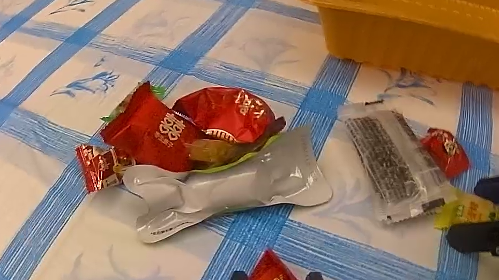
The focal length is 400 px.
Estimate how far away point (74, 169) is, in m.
0.242
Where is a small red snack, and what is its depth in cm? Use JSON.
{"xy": [234, 115], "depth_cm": 23.1}
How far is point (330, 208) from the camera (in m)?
0.235
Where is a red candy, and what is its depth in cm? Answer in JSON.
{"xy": [439, 142], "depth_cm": 24.7}
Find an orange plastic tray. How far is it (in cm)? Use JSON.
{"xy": [427, 5], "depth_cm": 38.1}
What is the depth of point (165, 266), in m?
0.208
